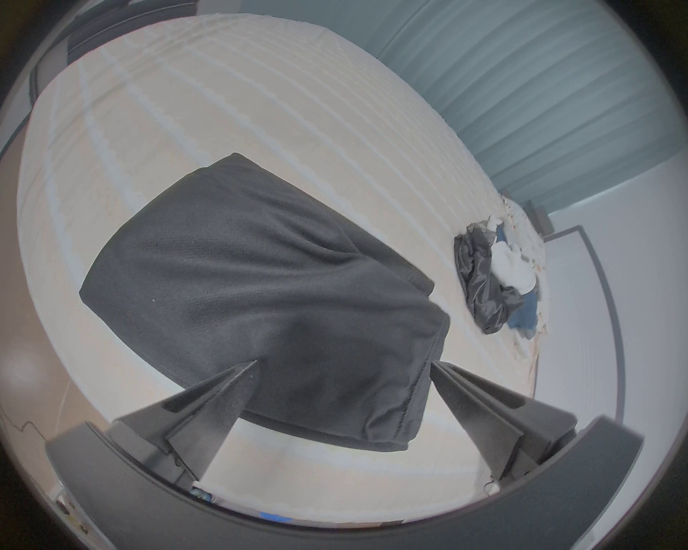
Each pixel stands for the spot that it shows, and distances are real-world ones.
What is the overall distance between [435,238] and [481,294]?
0.446ft

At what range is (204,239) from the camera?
0.115 m

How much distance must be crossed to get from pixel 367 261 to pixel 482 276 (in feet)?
0.816

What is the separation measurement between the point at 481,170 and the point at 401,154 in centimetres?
88.1

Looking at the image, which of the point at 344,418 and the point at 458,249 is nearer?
the point at 344,418

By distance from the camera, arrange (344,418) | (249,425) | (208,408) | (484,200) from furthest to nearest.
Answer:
1. (484,200)
2. (344,418)
3. (249,425)
4. (208,408)

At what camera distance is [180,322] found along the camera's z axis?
97mm

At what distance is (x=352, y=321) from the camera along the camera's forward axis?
160 millimetres

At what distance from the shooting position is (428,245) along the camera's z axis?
275 millimetres

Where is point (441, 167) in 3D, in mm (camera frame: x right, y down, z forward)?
(266, -293, 424)

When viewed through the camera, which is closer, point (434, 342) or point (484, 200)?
point (434, 342)

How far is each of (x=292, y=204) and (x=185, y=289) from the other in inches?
4.26

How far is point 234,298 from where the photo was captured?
11.8cm

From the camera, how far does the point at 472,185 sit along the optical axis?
1.802 ft

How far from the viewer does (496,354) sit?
343 millimetres

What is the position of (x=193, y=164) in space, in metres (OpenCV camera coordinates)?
(-0.146, -0.108, 0.133)

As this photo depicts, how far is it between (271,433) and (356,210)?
0.239m

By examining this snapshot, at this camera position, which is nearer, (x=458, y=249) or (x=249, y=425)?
(x=249, y=425)

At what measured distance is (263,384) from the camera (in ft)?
0.372

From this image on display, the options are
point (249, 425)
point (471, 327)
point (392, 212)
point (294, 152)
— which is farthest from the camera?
point (471, 327)

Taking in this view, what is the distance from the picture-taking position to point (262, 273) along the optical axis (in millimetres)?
132

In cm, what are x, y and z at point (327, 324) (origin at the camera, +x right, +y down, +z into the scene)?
(-1.3, 4.0, 14.8)

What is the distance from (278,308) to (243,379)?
63 millimetres
